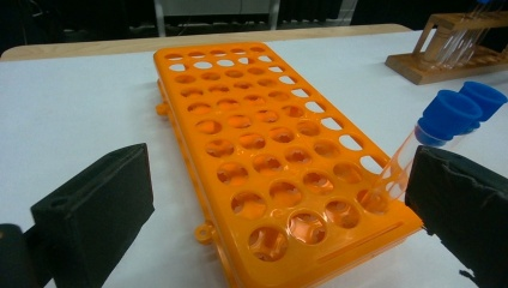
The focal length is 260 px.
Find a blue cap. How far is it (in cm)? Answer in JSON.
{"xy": [452, 111], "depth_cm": 9.5}
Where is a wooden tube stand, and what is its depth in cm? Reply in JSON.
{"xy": [411, 64], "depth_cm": 38.4}
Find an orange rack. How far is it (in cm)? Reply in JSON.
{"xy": [283, 161], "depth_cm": 16.2}
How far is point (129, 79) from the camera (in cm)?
30.2
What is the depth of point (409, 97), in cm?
33.9
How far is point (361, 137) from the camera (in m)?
0.189
